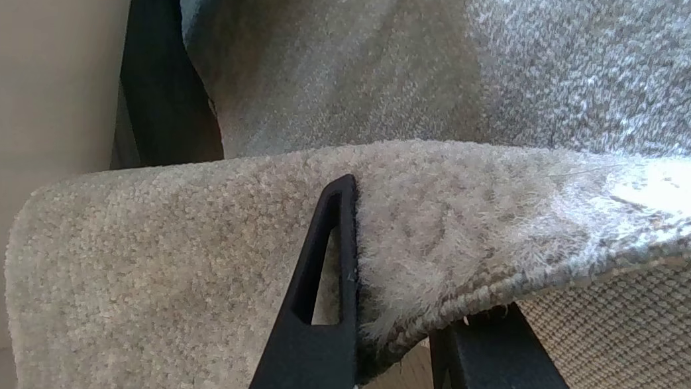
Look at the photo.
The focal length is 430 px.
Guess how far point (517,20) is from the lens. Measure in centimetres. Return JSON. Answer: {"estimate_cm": 22}
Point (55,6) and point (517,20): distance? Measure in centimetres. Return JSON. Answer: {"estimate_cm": 26}
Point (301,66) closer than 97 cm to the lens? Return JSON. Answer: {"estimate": true}
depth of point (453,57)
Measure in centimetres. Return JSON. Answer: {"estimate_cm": 26}
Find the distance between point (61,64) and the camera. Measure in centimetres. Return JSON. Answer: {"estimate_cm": 28}
